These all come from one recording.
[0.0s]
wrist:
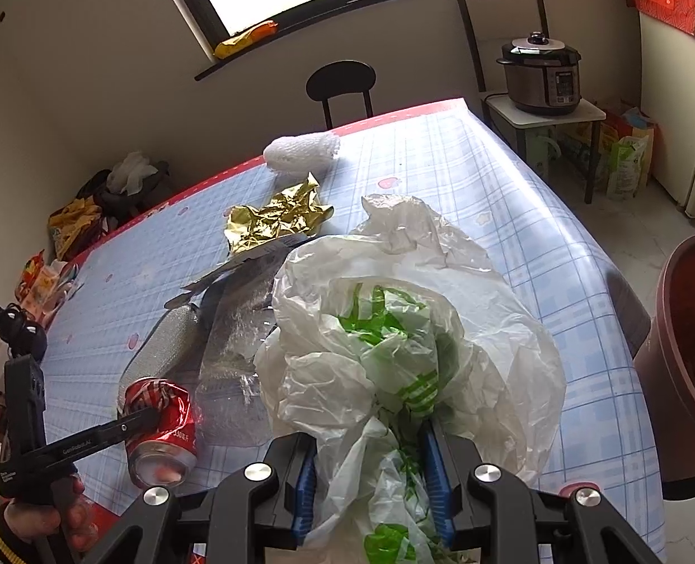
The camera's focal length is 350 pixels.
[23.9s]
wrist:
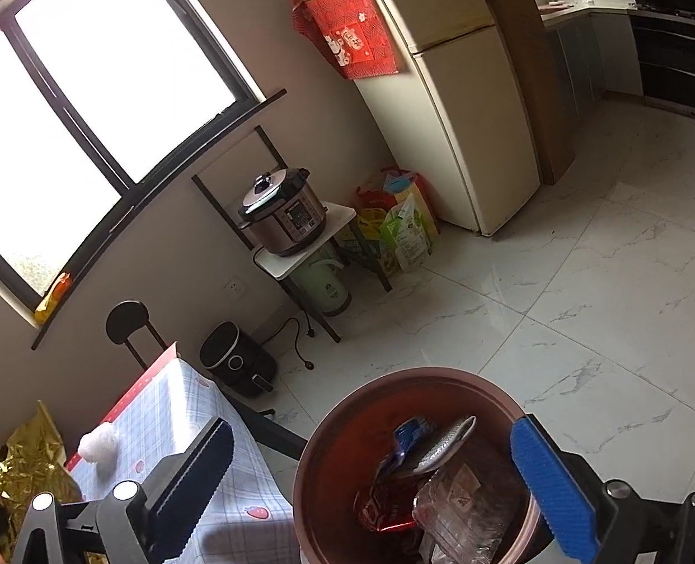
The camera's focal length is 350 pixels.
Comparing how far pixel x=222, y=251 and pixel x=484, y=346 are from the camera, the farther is pixel x=222, y=251.
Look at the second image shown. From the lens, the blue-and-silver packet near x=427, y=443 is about 35.0 centimeters away.
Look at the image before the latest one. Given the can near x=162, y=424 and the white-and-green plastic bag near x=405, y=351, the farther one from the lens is the can.
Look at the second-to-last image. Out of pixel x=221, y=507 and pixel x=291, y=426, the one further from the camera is pixel x=291, y=426.
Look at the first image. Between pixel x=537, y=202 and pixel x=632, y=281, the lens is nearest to pixel x=537, y=202.
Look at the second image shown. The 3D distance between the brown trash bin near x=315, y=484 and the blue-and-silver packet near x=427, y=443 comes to 13.4 centimeters.
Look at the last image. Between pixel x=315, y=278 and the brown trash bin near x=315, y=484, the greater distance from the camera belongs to pixel x=315, y=278.
